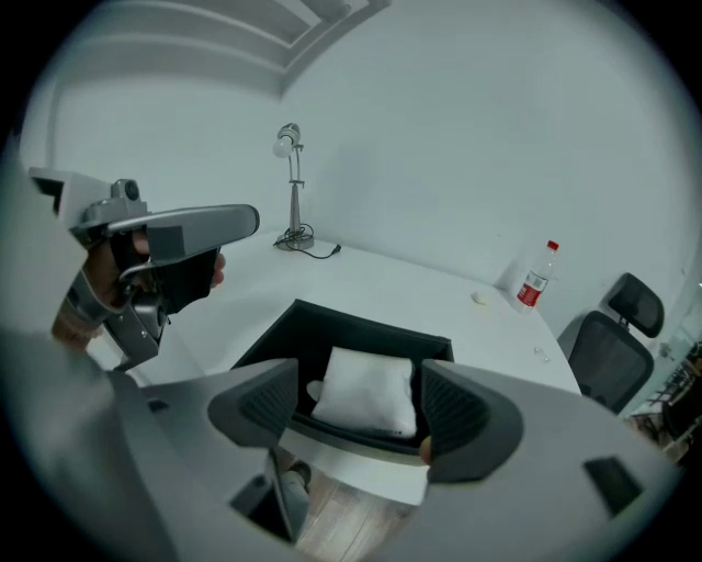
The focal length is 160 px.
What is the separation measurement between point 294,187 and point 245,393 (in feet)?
2.090

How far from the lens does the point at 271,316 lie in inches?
12.33

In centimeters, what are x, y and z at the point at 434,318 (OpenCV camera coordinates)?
(18.4, 9.0, 35.1)

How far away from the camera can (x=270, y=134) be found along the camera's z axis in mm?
596

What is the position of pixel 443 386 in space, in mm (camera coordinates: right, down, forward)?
(41, 49, 63)

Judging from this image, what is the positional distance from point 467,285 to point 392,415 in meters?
0.506

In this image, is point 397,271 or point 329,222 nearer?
point 397,271

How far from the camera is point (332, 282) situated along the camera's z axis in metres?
0.443

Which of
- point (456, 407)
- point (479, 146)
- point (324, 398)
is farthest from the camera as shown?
point (479, 146)

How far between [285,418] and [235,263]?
21.96 inches

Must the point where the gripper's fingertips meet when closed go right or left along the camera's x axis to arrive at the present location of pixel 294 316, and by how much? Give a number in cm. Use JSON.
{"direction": "left", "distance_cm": 6.9}

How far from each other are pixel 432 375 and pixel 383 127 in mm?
683

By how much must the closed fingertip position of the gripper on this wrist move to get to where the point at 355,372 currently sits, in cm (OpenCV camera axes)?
(0.9, 4.9, 6.1)

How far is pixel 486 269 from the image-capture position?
495 millimetres

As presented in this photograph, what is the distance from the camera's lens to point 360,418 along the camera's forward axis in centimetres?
12.7

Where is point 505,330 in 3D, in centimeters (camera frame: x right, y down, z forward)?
(37.4, 12.8, 31.7)

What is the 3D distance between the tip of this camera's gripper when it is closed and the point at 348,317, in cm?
9.0

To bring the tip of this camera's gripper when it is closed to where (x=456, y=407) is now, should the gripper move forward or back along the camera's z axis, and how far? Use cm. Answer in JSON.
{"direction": "back", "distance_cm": 5.5}

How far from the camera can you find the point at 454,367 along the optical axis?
0.229ft

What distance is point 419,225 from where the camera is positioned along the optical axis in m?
0.545

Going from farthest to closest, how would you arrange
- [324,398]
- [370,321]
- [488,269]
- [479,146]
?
[488,269] > [479,146] > [370,321] > [324,398]

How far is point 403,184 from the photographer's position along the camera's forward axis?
1.673ft

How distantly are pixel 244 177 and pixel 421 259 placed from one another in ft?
2.749

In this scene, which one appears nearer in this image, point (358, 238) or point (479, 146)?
point (479, 146)

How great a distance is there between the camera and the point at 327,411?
132mm

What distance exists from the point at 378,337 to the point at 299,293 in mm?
257

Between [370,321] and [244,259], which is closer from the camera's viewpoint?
[370,321]
